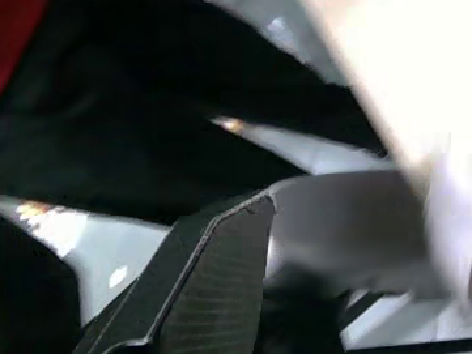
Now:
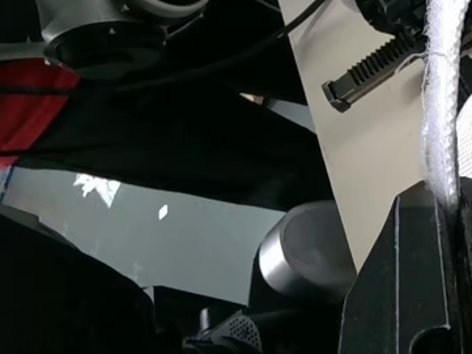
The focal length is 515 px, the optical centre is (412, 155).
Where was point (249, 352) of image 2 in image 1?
hidden
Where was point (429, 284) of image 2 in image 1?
on the gripper
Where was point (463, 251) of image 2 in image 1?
on the gripper
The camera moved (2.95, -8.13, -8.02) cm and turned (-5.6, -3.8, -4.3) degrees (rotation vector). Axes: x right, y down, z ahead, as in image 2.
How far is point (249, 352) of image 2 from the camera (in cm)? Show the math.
Same point in image 1: hidden, so can't triangulate
Depth ≈ 38.7 cm
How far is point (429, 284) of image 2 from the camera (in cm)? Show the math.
Same point in image 1: it moves with the camera, so can't triangulate
Depth ≈ 6.6 cm
